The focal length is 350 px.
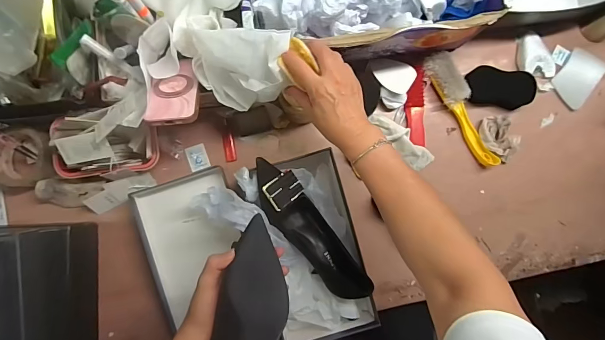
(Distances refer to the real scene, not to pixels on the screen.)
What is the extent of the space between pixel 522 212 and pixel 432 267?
41.5 centimetres

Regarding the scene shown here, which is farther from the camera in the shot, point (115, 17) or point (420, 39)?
point (420, 39)

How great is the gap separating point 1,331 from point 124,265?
0.738 ft

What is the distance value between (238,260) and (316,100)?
8.43 inches

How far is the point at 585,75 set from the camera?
658mm

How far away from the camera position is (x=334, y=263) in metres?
0.572

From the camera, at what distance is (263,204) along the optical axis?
53.7cm

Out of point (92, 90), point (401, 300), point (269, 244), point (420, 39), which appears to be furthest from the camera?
point (401, 300)

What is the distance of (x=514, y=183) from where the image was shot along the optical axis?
2.212 feet

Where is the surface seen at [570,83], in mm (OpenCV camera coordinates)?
(507, -164, 670)

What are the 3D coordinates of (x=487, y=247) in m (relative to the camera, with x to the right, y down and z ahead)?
(0.345, 0.145, 0.658)

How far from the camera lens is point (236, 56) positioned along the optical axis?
46.5cm

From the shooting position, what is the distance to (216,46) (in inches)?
18.11

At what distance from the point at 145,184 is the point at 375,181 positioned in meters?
0.405

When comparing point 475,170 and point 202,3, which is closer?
point 202,3

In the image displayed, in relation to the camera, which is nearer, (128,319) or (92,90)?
(92,90)

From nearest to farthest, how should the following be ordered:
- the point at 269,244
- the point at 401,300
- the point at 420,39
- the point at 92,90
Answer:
the point at 269,244 < the point at 92,90 < the point at 420,39 < the point at 401,300

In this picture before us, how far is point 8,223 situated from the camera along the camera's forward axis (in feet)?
1.958

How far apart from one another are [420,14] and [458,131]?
22.5cm

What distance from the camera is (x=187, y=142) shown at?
0.629 metres

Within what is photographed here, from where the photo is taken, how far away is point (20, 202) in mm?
604

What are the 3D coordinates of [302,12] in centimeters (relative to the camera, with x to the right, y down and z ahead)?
(0.0, -23.5, 52.3)

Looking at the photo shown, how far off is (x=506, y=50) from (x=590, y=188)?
317mm
